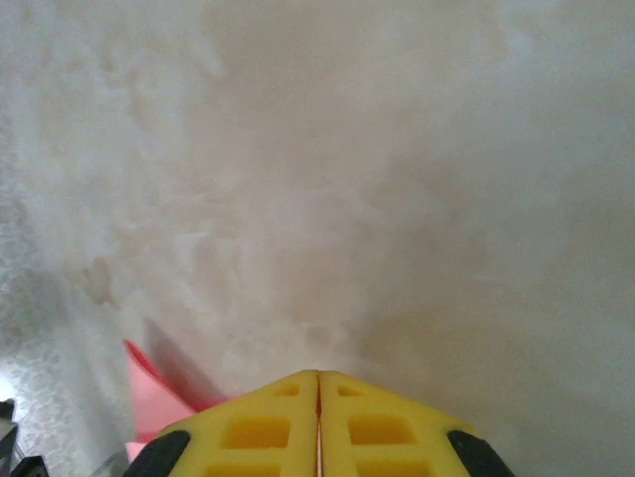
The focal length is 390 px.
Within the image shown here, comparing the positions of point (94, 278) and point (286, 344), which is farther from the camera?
point (94, 278)

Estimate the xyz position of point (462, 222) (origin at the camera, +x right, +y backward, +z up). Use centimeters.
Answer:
(2.7, -7.3, 0.4)

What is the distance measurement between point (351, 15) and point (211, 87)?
2.01 inches

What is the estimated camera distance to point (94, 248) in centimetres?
20.0

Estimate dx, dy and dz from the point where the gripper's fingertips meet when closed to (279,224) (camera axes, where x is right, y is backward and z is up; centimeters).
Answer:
(-1.1, -1.2, 4.0)

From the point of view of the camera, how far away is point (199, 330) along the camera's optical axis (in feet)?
0.474

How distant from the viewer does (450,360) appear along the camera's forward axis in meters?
0.080

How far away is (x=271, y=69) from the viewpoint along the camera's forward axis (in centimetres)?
9.7

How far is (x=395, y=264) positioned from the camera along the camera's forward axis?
8.4 cm

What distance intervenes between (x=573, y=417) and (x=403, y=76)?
6.9 cm

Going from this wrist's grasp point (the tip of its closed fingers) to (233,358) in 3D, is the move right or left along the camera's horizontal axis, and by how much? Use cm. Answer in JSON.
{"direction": "left", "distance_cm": 2.9}

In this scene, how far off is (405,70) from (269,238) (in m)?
0.056

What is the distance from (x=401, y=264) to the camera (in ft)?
0.274

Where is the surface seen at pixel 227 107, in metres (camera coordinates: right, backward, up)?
(-0.026, -0.111, 0.038)

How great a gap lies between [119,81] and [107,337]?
13.6 centimetres

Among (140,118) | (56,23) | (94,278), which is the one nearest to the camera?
(140,118)

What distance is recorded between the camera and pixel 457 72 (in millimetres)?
68

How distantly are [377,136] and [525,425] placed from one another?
6.3 centimetres

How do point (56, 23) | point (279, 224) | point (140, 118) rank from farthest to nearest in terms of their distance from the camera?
point (56, 23) → point (140, 118) → point (279, 224)

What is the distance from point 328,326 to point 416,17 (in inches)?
2.80

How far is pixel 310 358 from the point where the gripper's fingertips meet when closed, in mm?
15

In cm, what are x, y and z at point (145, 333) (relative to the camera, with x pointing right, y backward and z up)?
(-7.9, -17.8, -4.2)

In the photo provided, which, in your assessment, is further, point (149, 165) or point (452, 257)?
point (149, 165)

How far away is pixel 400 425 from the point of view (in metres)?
0.070

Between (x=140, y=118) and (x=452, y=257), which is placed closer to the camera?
(x=452, y=257)

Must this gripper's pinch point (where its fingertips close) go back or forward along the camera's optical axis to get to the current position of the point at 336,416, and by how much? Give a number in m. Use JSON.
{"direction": "back", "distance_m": 0.025}

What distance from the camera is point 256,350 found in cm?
12.3
